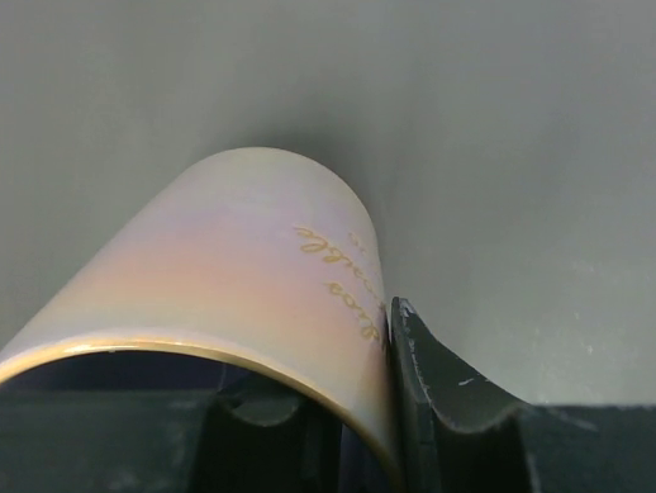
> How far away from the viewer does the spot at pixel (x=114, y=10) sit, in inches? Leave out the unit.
7.6
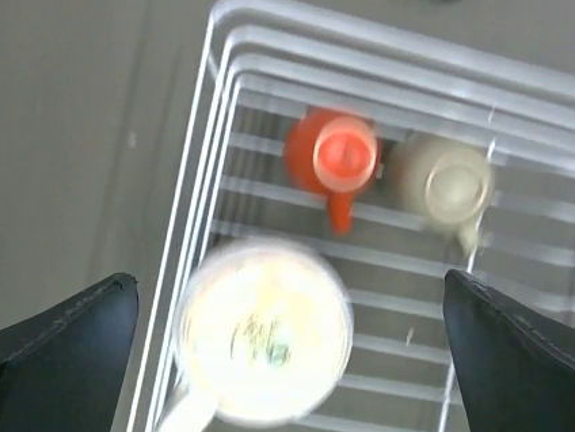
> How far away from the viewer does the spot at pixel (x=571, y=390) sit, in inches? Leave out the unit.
3.2
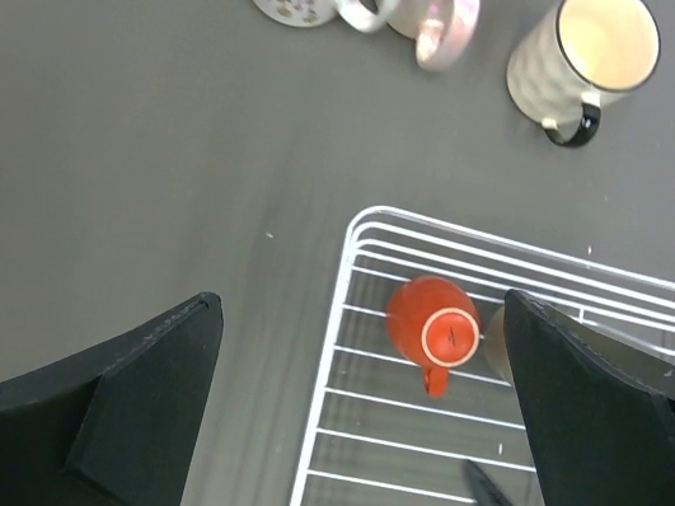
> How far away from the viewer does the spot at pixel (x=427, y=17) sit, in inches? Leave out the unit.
14.8
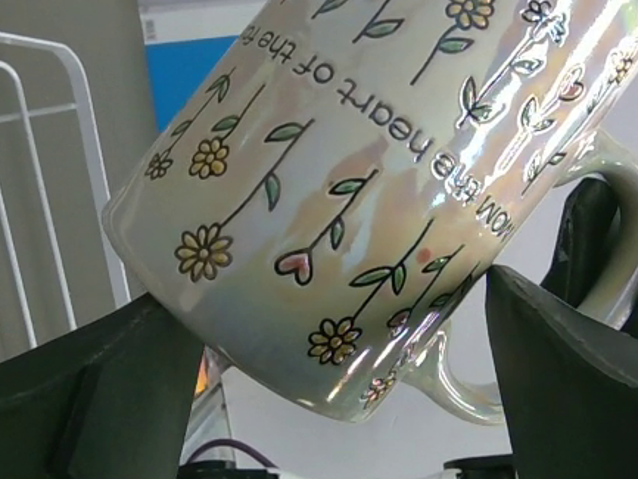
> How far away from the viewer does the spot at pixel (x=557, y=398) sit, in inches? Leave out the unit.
3.7
